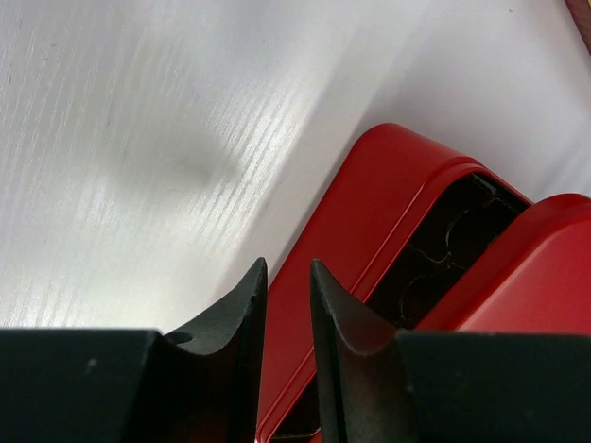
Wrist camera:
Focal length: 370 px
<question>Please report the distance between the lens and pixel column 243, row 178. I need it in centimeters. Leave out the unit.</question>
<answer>17.3</answer>
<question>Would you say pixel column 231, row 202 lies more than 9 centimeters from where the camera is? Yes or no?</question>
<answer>yes</answer>
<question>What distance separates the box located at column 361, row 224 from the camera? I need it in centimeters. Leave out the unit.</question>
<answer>16.9</answer>
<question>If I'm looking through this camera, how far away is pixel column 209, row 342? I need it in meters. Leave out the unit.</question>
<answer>0.072</answer>
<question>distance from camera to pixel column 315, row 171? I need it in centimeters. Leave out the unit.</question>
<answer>18.8</answer>
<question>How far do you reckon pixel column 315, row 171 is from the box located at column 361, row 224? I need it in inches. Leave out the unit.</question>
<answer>1.5</answer>
